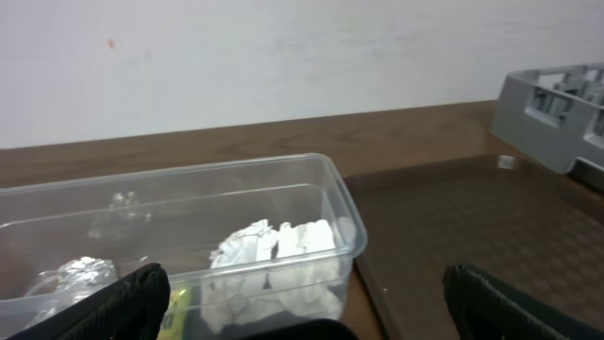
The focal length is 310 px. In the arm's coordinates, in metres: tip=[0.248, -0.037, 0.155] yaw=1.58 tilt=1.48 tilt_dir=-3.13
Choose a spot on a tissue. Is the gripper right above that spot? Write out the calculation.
Tissue: at (300, 241)
Where the gripper would land: below the image
Offset right in the image ~ -0.006 m
Offset up in the image ~ 0.144 m
Image right, in the arm's axes = (cos(yaw), sin(yaw)) = (cos(1.58), sin(1.58)) = (-0.009, 1.000)
Image up, in the arm's axes = (-sin(yaw), cos(yaw)) = (-1.000, -0.009)
Move = offset right * image right + offset up * image up = -0.006 * (-0.009, 1.000) + 0.144 * (-1.000, -0.009) = (-0.144, -0.007) m
Target = tip + move = (0.248, -0.037) + (-0.144, -0.007) = (0.104, -0.044) m
Length of the move = sqrt((-0.144)**2 + (-0.007)**2) = 0.144 m
Lined up (within 0.02 m)? 0.144 >= 0.02, so no
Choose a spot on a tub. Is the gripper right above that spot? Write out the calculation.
Tub: at (236, 204)
Where the gripper would land: below the image
Offset right in the image ~ -0.071 m
Offset up in the image ~ 0.185 m
Image right, in the arm's axes = (cos(yaw), sin(yaw)) = (cos(1.58), sin(1.58)) = (-0.009, 1.000)
Image up, in the arm's axes = (-sin(yaw), cos(yaw)) = (-1.000, -0.009)
Move = offset right * image right + offset up * image up = -0.071 * (-0.009, 1.000) + 0.185 * (-1.000, -0.009) = (-0.184, -0.073) m
Target = tip + move = (0.248, -0.037) + (-0.184, -0.073) = (0.064, -0.110) m
Length of the move = sqrt((-0.184)**2 + (-0.073)**2) = 0.198 m
Lined up (within 0.02 m)? 0.198 >= 0.02, so no
